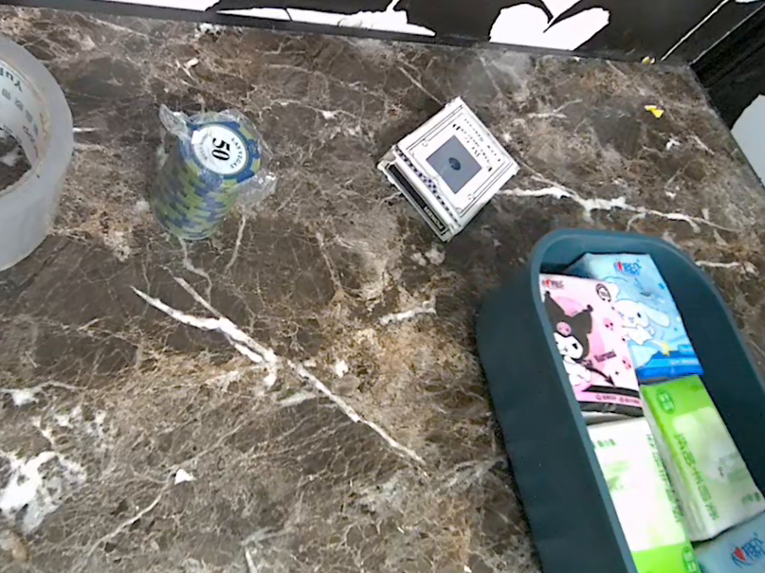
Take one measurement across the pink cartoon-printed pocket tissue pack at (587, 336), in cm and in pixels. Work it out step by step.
Real span ≈ 7.0 cm
Edge pixels: (571, 277), (609, 412)
Span in the image = √((609 − 571)² + (412 − 277)²) = 140 px
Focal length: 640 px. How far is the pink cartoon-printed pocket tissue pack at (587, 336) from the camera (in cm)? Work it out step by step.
Distance from the camera = focal length × real span ÷ span in the image = 640 × 7.0 ÷ 140 = 32.0 cm
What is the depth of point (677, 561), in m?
0.296
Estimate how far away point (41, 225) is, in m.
0.284
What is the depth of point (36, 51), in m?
0.346
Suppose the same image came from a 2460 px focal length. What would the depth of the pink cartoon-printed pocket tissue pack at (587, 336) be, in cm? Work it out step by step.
Distance from the camera = focal length × real span ÷ span in the image = 2460 × 7.0 ÷ 140 = 123.0 cm
